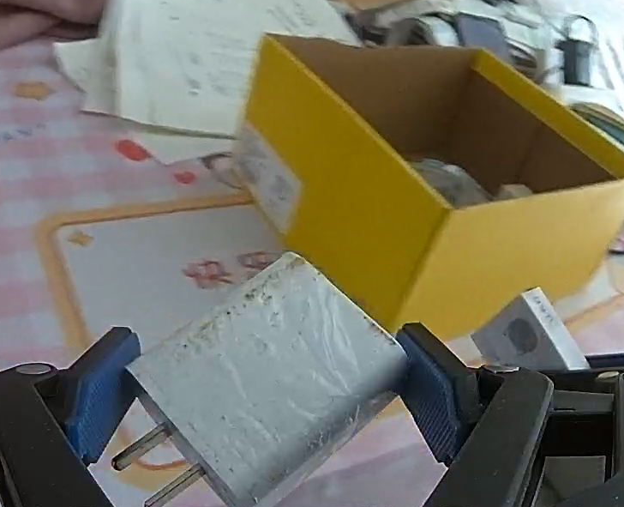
> Point to a silver plug adapter, then give the depth in centimeters. It may not be in the frame, in which case answer N/A.
282,377, 13 cm
